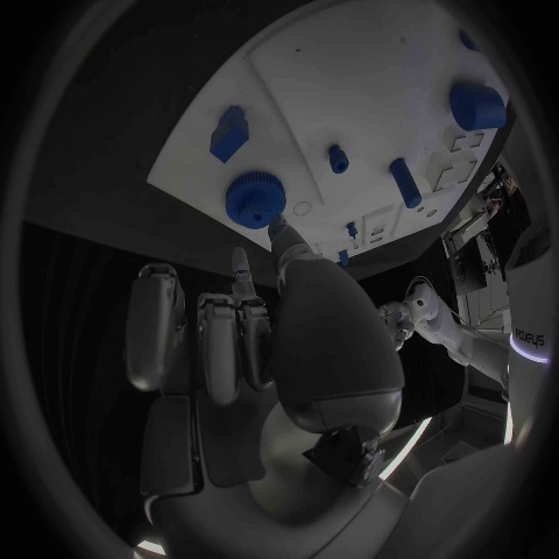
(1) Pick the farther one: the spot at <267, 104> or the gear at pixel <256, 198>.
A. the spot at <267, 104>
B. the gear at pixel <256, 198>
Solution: B
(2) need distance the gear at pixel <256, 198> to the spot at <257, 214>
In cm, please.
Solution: 2.0cm
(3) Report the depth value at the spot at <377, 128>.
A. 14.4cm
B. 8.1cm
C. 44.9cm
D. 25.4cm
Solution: B
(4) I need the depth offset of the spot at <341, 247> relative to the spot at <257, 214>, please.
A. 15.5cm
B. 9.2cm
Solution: A
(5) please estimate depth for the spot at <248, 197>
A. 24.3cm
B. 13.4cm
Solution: B
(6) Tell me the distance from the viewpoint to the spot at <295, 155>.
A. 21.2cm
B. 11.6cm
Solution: B
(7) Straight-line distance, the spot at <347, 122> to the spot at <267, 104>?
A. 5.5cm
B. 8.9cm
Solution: A
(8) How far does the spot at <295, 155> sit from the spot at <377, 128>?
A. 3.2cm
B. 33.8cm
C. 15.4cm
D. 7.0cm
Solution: D
